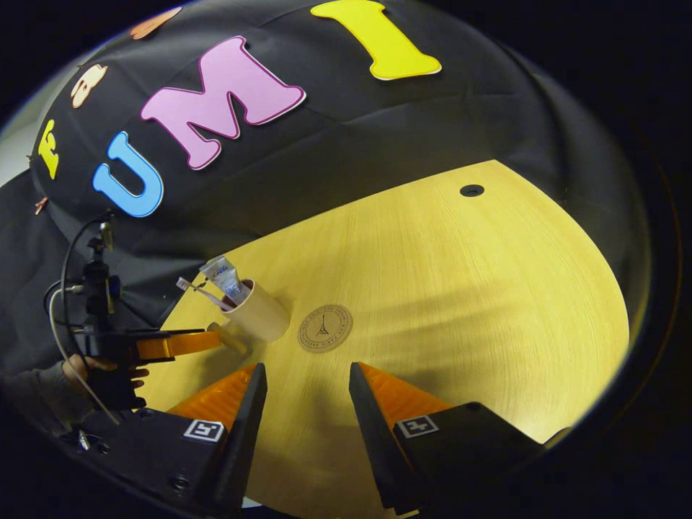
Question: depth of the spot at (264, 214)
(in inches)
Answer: approximately 24.7 inches

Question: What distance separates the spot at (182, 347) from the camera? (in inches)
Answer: approximately 8.4 inches

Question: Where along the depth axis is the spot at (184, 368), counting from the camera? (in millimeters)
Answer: approximately 379 millimeters

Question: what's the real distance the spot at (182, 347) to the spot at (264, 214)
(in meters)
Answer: approximately 0.498 meters

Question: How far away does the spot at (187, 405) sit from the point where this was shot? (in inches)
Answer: approximately 2.9 inches

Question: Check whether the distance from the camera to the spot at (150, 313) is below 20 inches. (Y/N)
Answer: N

